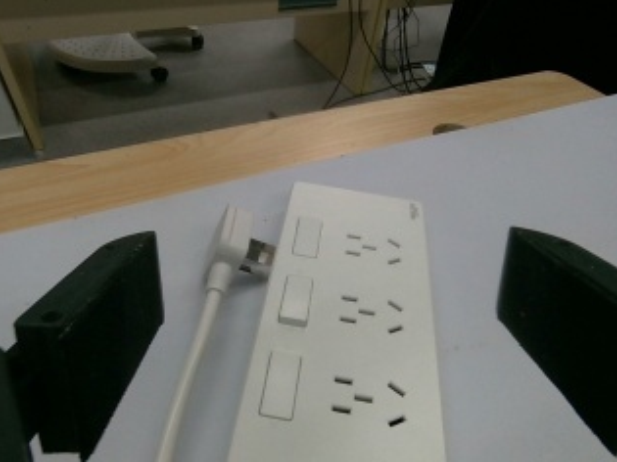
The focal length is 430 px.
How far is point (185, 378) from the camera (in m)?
0.186
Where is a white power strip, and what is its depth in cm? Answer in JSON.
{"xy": [341, 402], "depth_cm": 17.9}
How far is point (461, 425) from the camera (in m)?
0.200
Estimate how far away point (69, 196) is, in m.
0.318
